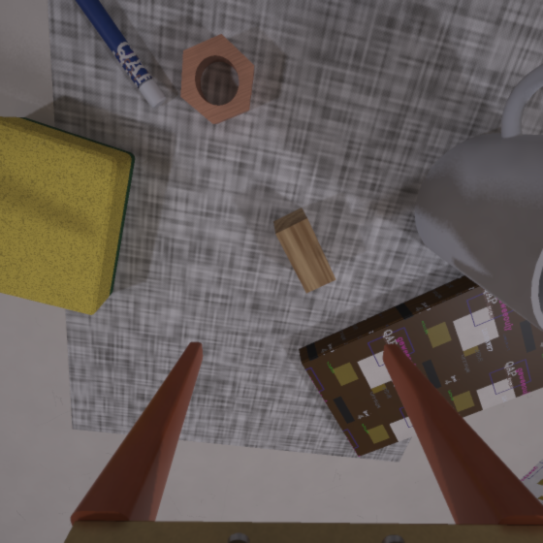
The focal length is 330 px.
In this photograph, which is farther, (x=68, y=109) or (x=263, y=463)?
(x=263, y=463)

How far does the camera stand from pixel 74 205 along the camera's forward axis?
7.72 inches

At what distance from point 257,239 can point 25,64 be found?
0.173m

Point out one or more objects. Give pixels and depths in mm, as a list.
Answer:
- sponge (60,214): 198 mm
- nut (197,68): 182 mm
- book (442,344): 267 mm
- block (303,250): 217 mm

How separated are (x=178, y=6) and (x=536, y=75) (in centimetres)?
19.2

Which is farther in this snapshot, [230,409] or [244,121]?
[230,409]

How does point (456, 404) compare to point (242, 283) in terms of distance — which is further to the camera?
point (456, 404)

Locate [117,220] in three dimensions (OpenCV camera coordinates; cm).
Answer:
(-10.1, -3.3, 21.9)

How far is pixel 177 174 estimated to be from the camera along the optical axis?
22.3 cm

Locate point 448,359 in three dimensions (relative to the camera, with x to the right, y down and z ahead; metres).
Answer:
(0.146, 0.072, 0.274)

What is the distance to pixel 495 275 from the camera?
0.533 feet

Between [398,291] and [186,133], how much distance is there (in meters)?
0.195

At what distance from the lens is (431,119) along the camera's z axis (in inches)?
8.50

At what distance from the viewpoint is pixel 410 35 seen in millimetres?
197

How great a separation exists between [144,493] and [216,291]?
178 mm

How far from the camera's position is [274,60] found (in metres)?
0.199

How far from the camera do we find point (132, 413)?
0.308 metres

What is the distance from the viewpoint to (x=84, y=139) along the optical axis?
0.207 metres
